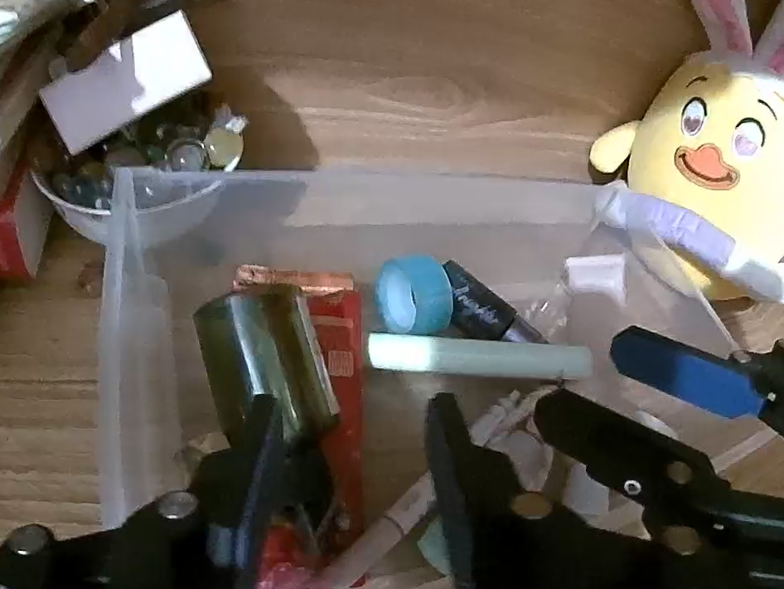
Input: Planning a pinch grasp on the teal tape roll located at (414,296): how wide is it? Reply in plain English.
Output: My estimate is 3.6 centimeters.
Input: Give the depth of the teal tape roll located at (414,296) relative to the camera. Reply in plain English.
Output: I'd estimate 22.3 centimeters.
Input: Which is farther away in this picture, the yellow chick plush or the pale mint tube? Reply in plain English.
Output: Farther: the yellow chick plush
